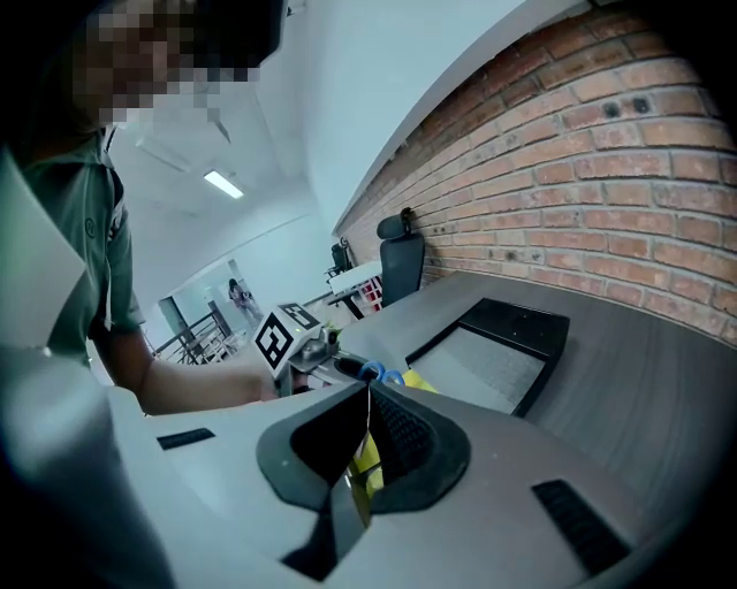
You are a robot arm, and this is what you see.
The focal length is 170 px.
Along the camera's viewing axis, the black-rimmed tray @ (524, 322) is 25 centimeters out.
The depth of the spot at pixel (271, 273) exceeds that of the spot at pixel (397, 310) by 297 centimeters.
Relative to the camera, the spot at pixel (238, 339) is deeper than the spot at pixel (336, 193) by 138 centimeters.
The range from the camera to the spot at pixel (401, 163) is 76 centimeters.
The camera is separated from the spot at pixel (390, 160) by 82 centimeters.
